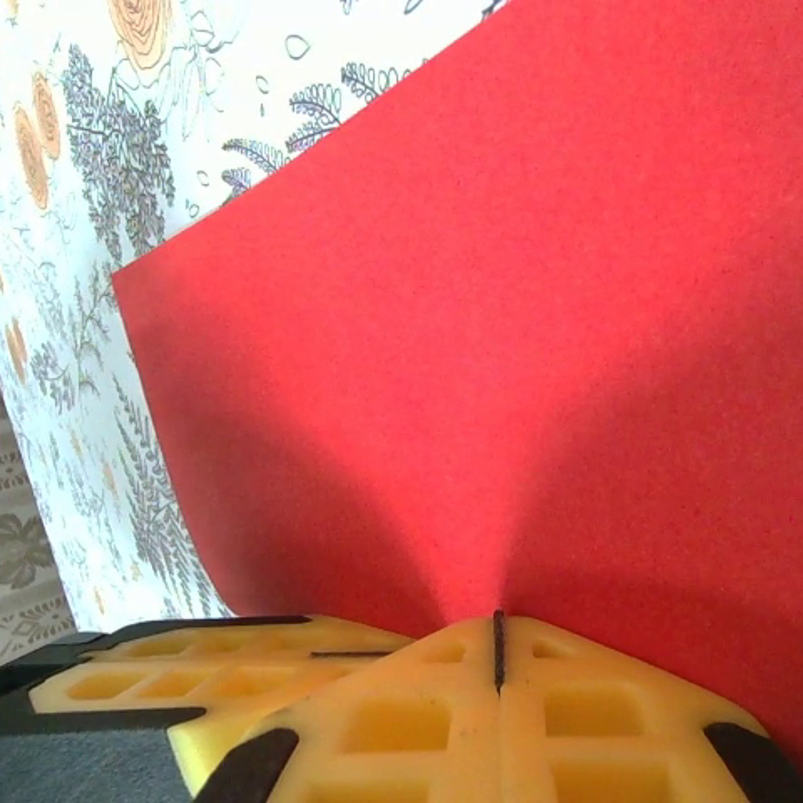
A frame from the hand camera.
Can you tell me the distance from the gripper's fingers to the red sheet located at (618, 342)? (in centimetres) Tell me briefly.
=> The red sheet located at (618, 342) lies roughly 5.0 cm from the fingertips.
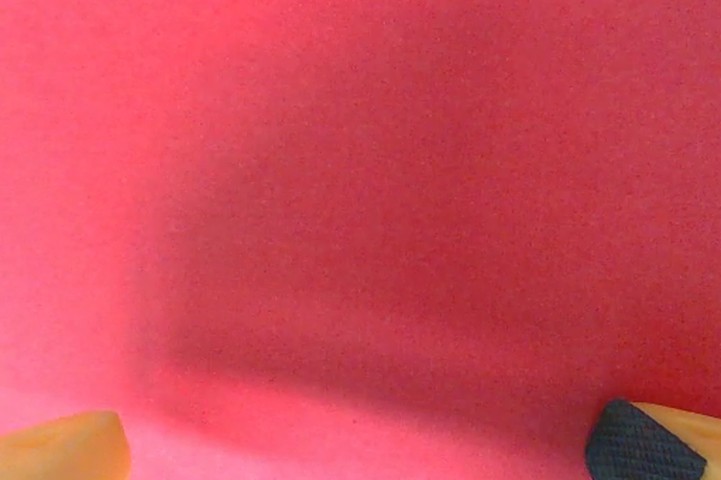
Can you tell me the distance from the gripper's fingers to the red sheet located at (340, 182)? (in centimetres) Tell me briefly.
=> The red sheet located at (340, 182) lies roughly 4.2 cm from the fingertips.
